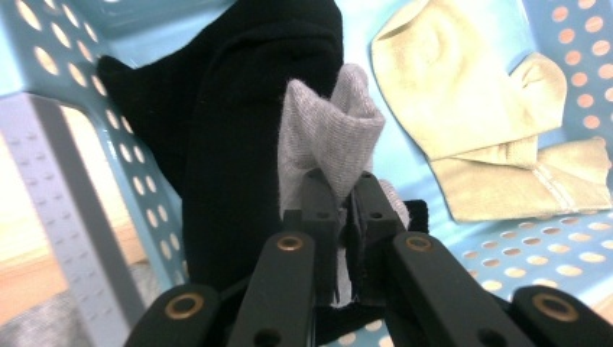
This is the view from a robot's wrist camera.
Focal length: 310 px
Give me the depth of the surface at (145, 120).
The surface at (145, 120) sits 13.9 centimeters from the camera.
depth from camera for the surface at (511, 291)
Along the camera's viewing axis, the surface at (511, 291) is 14.0 centimeters out.
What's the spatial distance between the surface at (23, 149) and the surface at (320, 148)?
The distance from the surface at (23, 149) to the surface at (320, 148) is 8.6 centimeters.
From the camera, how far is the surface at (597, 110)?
The surface at (597, 110) appears at a camera distance of 20.5 centimeters.
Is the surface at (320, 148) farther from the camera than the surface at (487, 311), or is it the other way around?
From the camera's viewpoint, the farther of the surface at (320, 148) and the surface at (487, 311) is the surface at (320, 148).
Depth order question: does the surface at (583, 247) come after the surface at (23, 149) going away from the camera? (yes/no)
yes
